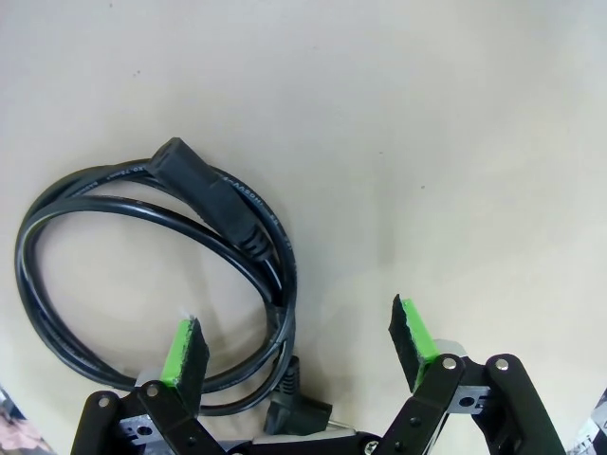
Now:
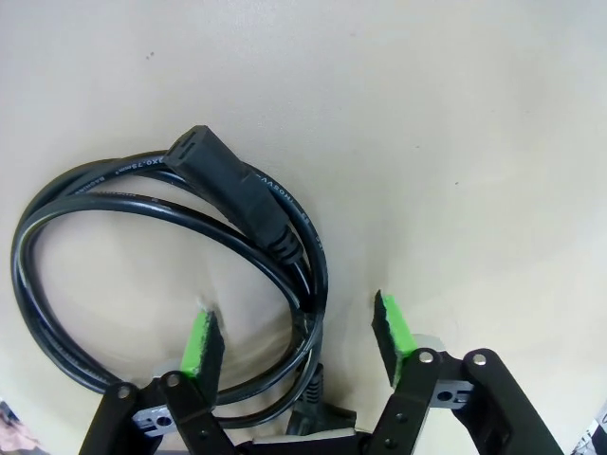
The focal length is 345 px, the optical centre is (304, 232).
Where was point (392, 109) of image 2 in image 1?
[356, 118]
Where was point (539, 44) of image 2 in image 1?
[507, 49]
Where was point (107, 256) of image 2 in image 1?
[101, 253]
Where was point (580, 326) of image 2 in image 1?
[563, 328]
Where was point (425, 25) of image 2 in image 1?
[388, 37]
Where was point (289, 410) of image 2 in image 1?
[267, 400]
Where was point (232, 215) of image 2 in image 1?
[206, 217]
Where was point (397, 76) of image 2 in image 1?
[361, 87]
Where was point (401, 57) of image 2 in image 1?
[365, 69]
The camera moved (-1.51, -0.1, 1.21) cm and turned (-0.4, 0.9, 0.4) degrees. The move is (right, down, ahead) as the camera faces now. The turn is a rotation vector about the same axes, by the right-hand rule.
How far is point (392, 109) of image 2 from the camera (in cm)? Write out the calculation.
In image 1: (356, 118)
Lens distortion: too large to triangulate
Depth by eye ≈ 12.6 cm
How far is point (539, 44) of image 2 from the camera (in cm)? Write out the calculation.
In image 1: (507, 49)
Lens distortion: too large to triangulate
Depth by eye ≈ 11.6 cm
